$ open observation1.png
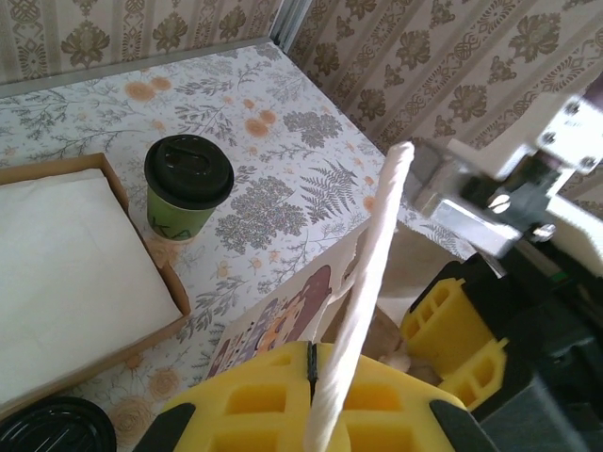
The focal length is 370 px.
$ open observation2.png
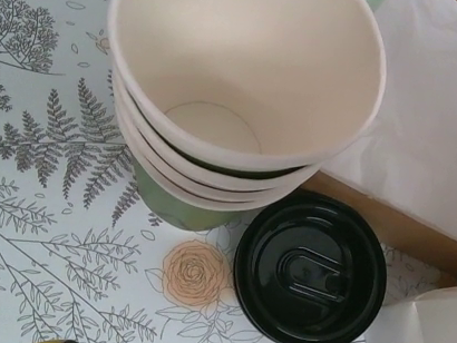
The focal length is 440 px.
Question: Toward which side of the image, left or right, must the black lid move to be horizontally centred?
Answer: left

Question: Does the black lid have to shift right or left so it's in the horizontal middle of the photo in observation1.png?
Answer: right

